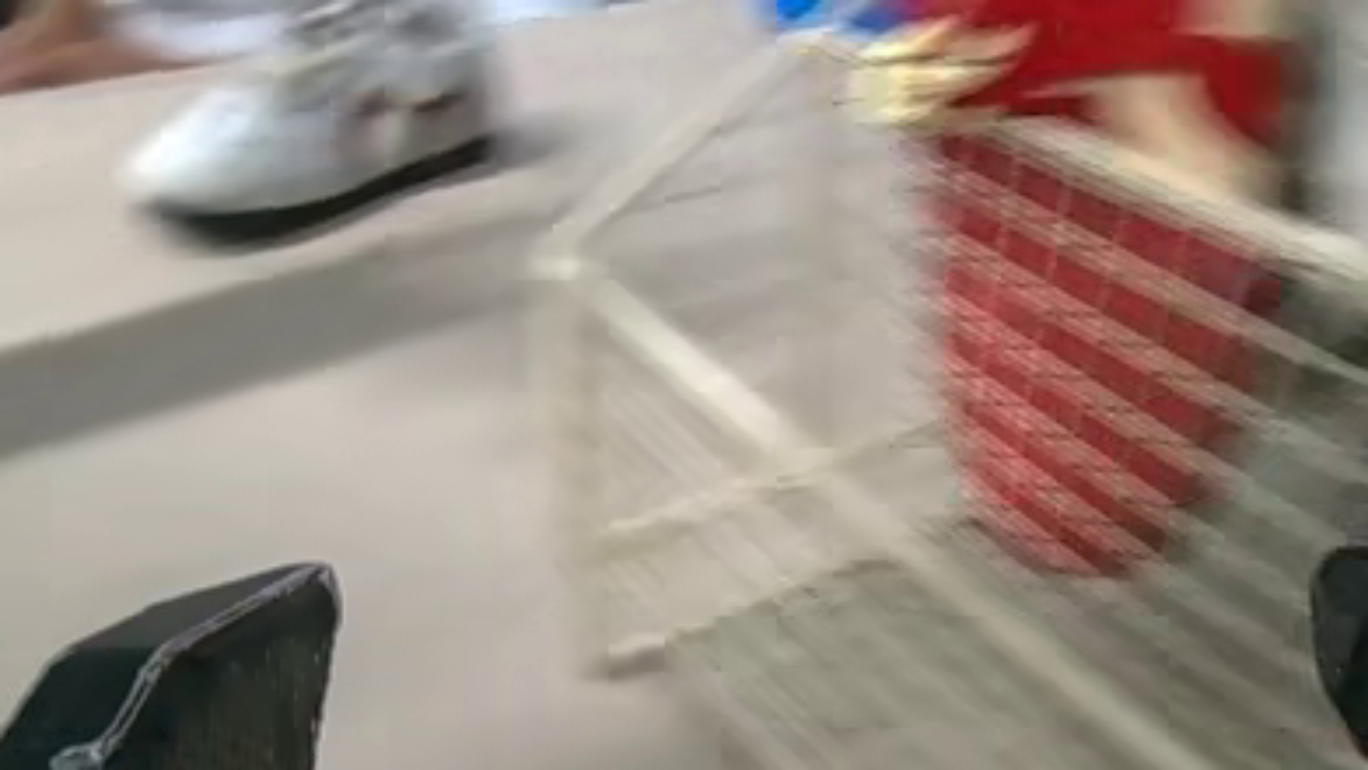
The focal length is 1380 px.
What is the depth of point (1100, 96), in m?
0.220
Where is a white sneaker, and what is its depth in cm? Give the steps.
Position in the image: (337, 124)
Edge pixels: (129, 168), (479, 35)
Size in pixels = sqrt((479 - 129)^2 + (168 - 35)^2) = 374 px
Actual size ≈ 14.1 cm
Distance from the camera = focal length * actual size / size in pixels = 1380 * 14.1 / 374 = 52.0 cm
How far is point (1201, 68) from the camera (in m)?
0.214
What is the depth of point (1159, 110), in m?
0.218
